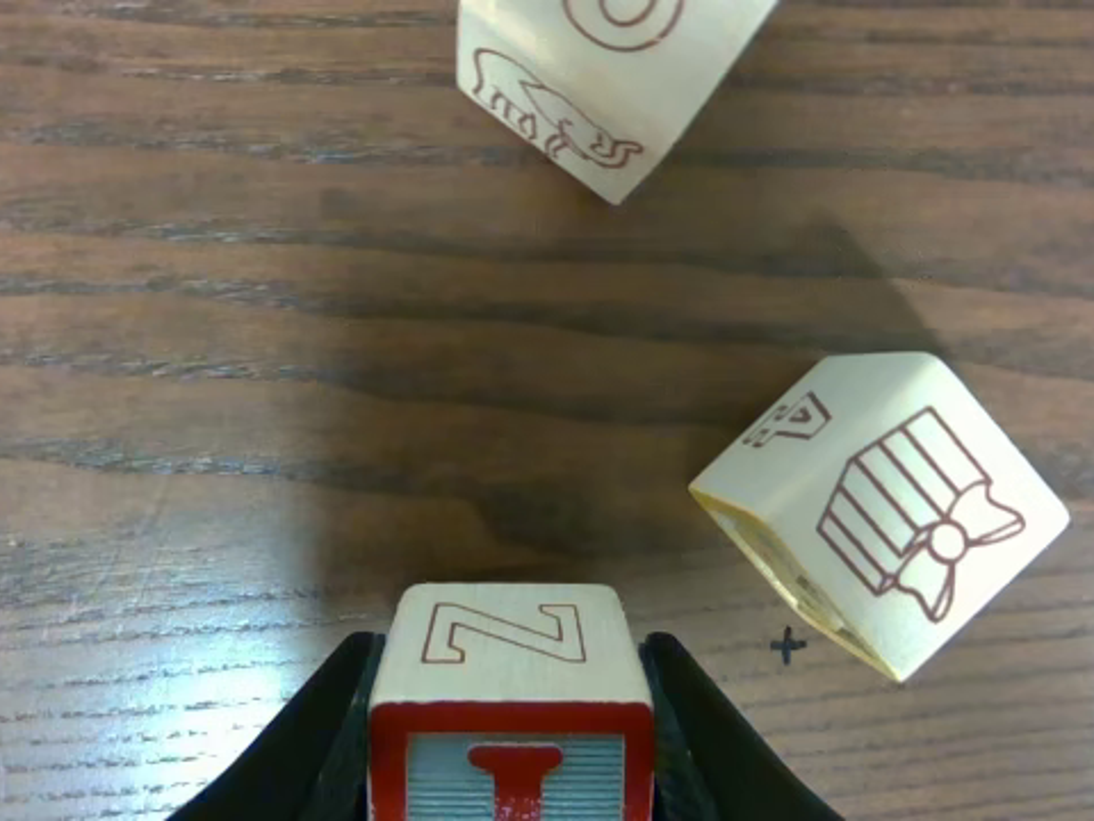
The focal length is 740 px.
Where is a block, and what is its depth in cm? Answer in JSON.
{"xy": [876, 493], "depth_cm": 9.0}
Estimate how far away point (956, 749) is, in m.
0.124
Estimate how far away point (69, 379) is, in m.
0.110
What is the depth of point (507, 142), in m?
0.114
